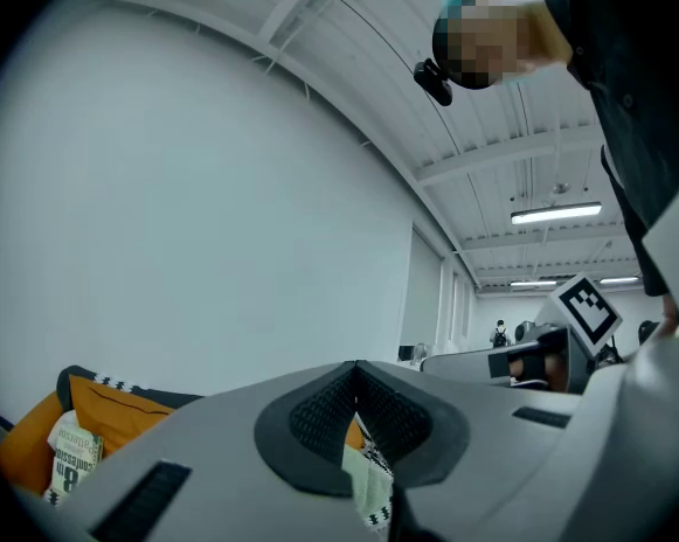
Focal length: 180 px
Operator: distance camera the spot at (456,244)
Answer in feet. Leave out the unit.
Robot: 8.9
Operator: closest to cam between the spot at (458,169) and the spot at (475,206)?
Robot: spot at (458,169)
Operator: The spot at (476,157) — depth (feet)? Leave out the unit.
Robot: 4.1
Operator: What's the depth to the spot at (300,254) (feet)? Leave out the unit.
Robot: 3.3
